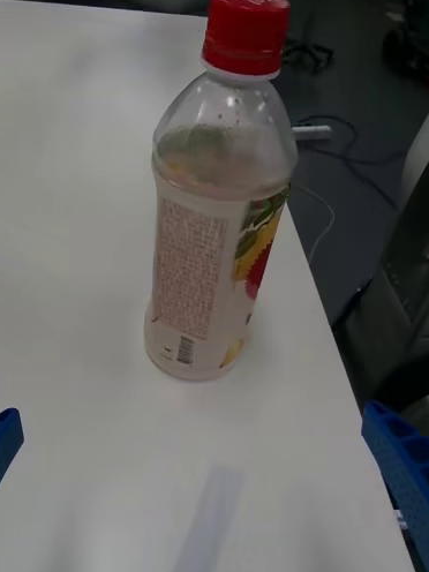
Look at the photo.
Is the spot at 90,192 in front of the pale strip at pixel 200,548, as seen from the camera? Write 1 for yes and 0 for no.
0
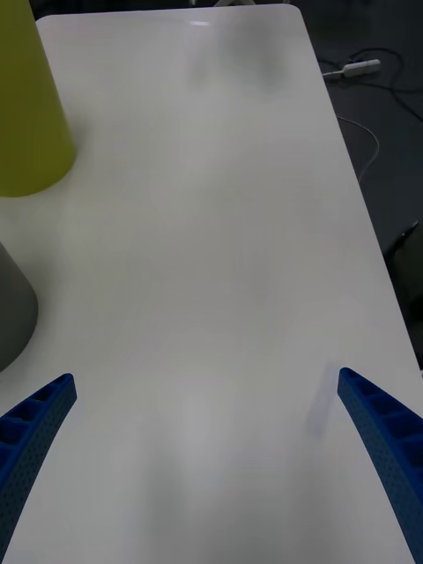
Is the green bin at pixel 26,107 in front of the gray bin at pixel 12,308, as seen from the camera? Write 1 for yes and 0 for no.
0
